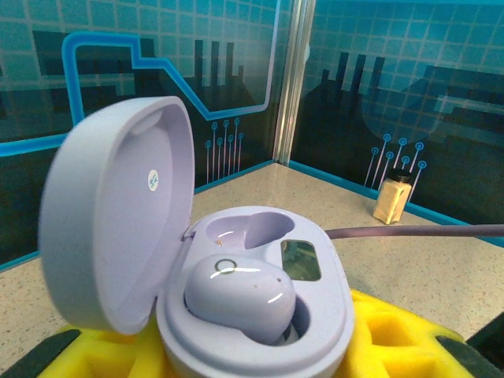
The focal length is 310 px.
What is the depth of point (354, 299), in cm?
7.2
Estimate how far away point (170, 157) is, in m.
0.09
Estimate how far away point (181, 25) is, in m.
0.53
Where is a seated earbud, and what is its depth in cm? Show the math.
Pixel: (242, 293)
Opposite edges: (190, 273), (292, 314)
Apparent span = √((292 − 190)² + (314 − 273)²) = 110 px
Physical span ≈ 2.0 cm
Distance = focal length × physical span ÷ apparent span = 310 × 2.0 ÷ 110 = 5.6 cm
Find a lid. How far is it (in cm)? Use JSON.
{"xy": [402, 176], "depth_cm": 57.4}
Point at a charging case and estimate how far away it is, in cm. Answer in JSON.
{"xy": [121, 248], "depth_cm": 6.6}
